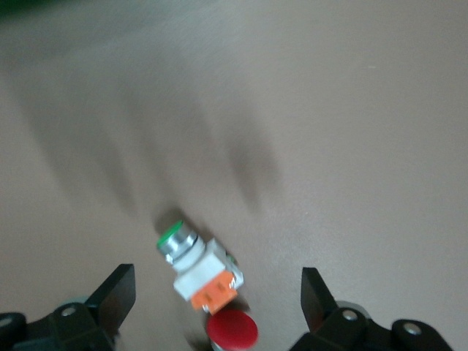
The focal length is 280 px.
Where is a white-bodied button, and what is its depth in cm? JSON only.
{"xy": [199, 265], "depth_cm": 19.0}
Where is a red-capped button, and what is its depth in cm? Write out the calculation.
Position in the image: (232, 330)
Endpoints: (206, 329), (257, 329)
Apparent size = 257 − 206 = 51 px
Physical size ≈ 3.8 cm
Depth = focal length × physical size / apparent size = 280 × 3.8 / 51 = 20.9 cm
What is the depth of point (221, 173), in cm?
21.0
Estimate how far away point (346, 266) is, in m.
0.224
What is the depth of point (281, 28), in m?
0.196
